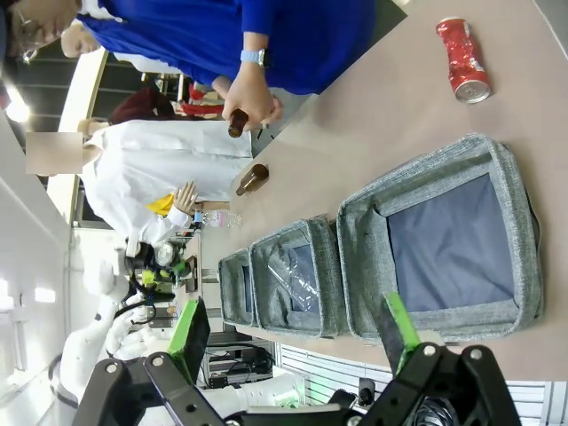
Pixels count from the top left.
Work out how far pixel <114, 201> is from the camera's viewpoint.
1153 mm

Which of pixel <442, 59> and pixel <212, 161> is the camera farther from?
Pixel <212, 161>

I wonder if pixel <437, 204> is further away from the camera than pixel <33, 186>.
No

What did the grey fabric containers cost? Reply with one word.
Unknown

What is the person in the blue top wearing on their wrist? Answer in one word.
Watch

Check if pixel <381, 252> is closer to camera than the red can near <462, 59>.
No

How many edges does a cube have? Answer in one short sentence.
A cube has twelve edges.

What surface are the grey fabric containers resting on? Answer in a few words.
A plain beige tabletop

